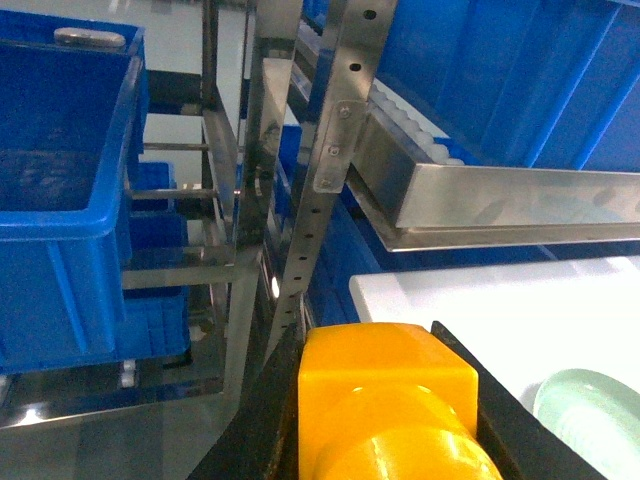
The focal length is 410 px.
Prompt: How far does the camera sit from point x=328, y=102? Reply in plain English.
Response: The camera is separated from point x=328, y=102 by 43.3 centimeters.

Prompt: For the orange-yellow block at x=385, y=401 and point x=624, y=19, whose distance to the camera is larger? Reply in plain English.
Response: Comparing the orange-yellow block at x=385, y=401 with point x=624, y=19, the object at greater depth is point x=624, y=19.

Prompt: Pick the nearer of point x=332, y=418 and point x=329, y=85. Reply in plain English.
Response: Looking at point x=332, y=418 and point x=329, y=85, what sits nearer the lens is point x=332, y=418.

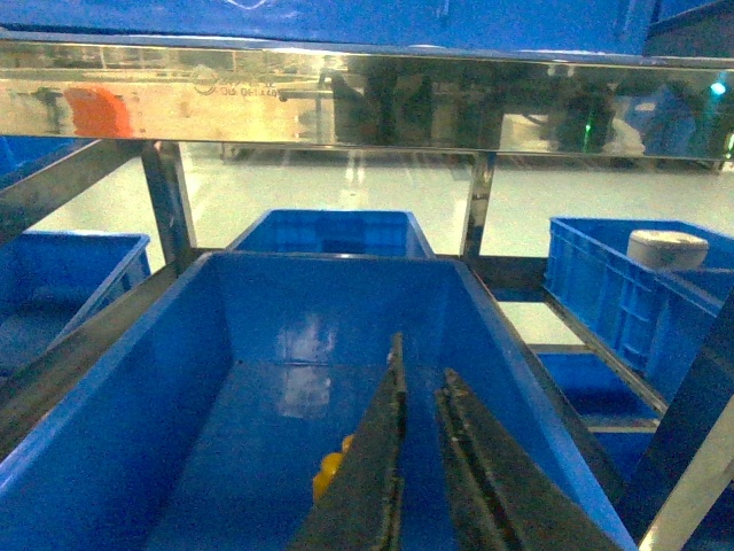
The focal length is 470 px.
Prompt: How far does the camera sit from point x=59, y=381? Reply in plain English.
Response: The camera is separated from point x=59, y=381 by 57.9 centimeters.

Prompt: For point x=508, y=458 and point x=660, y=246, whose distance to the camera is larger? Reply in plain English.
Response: Comparing point x=508, y=458 with point x=660, y=246, the object at greater depth is point x=660, y=246.

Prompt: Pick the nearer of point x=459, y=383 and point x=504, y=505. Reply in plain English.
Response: Looking at point x=459, y=383 and point x=504, y=505, what sits nearer the lens is point x=504, y=505.

